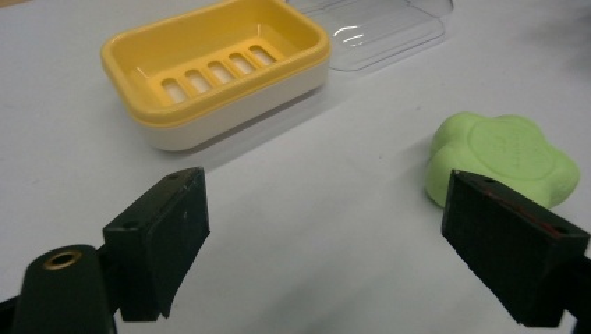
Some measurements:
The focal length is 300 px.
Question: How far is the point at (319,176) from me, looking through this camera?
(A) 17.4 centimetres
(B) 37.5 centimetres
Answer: A

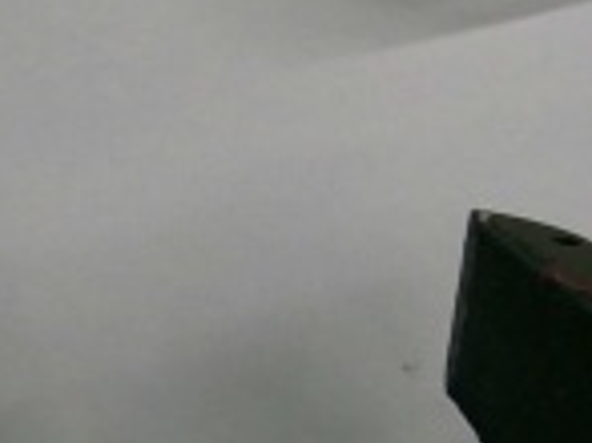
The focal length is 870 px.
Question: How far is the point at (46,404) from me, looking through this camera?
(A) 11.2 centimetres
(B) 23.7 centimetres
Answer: A

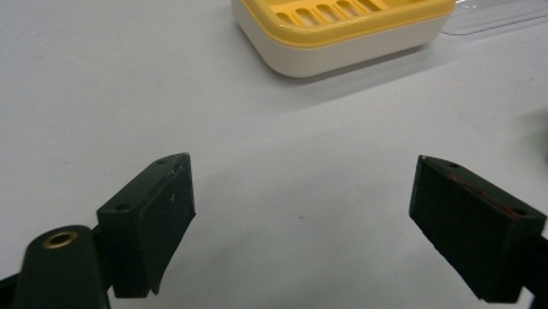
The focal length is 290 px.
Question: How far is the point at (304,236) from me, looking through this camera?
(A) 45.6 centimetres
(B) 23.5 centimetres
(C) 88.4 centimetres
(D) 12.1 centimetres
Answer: D

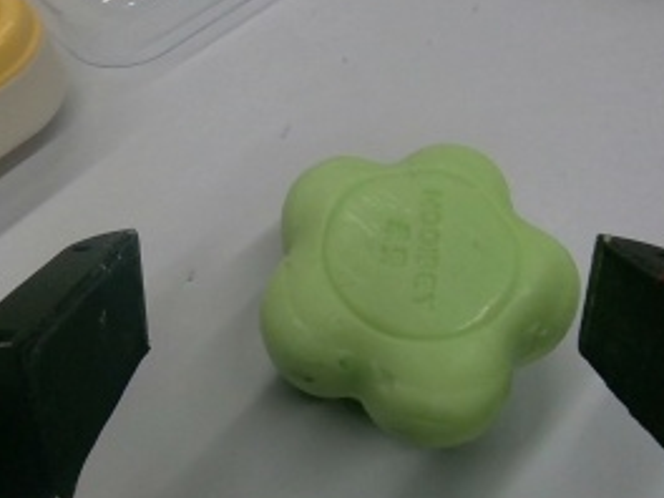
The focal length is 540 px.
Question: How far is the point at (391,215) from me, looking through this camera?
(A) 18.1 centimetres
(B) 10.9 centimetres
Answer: B

